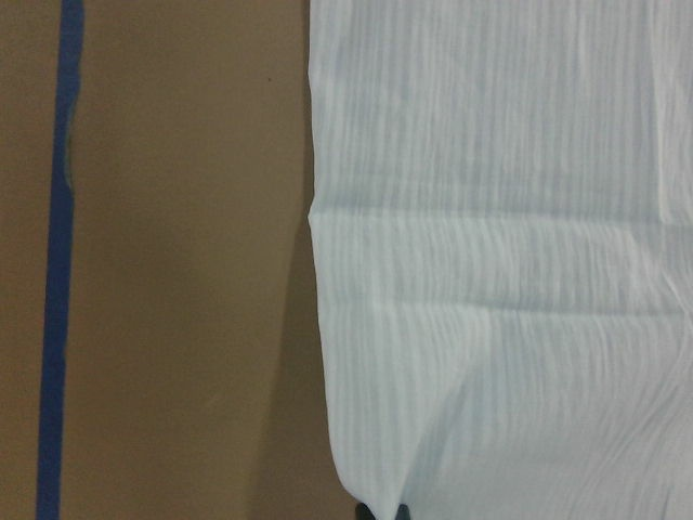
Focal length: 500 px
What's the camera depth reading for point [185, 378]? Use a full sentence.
Measured from the camera, point [185, 378] is 21.1 cm away.
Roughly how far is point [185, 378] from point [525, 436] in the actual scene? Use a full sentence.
The distance of point [185, 378] from point [525, 436] is about 14.3 cm.
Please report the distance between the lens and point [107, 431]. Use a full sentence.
The distance between the lens and point [107, 431] is 21.0 cm.
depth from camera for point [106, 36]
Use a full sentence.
The camera sees point [106, 36] at a depth of 20.9 cm.
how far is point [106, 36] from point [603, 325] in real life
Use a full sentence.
The vector from point [603, 325] to point [106, 36] has a length of 24.1 cm.
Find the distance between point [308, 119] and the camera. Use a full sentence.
In camera coordinates, point [308, 119] has a depth of 21.1 cm.
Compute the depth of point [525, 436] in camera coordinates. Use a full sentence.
By my estimate, point [525, 436] is 20.7 cm from the camera.
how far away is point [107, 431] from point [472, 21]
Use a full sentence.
The distance from point [472, 21] to point [107, 431] is 23.0 cm.
